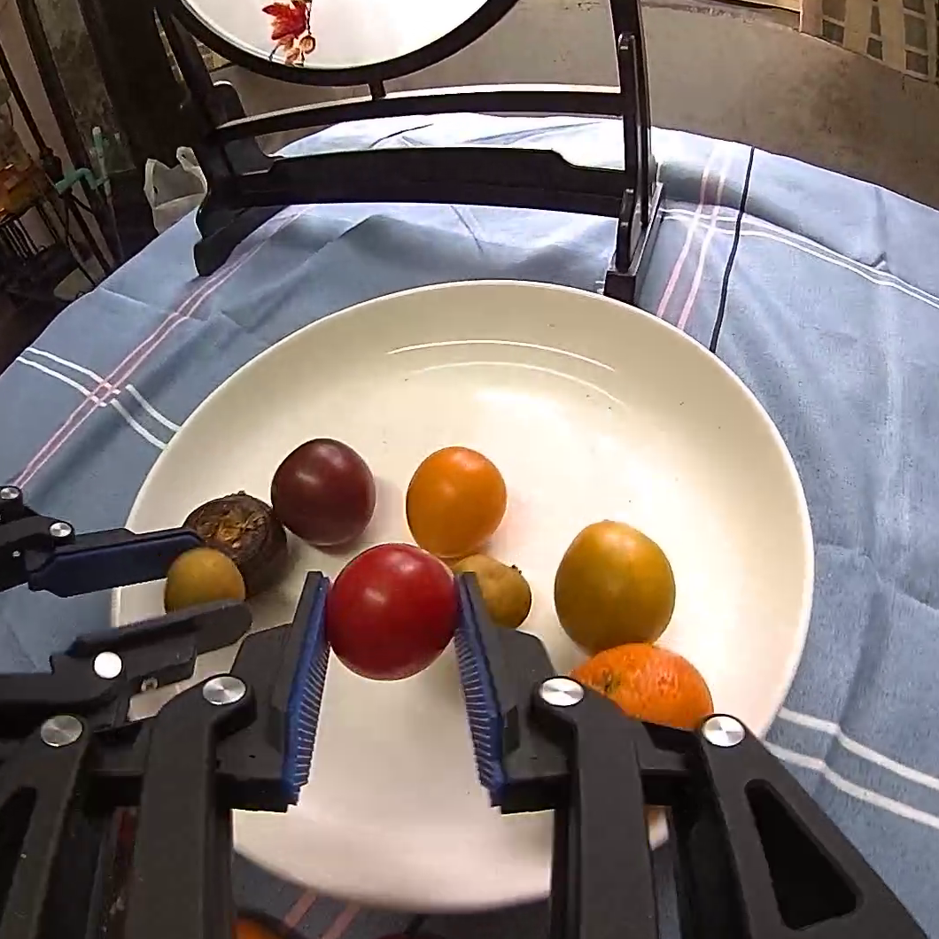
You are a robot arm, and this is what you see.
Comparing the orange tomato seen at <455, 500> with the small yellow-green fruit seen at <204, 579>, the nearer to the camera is the small yellow-green fruit.
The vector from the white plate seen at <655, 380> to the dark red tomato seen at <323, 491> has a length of 14.2 centimetres.
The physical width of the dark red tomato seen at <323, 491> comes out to 3.9 centimetres.
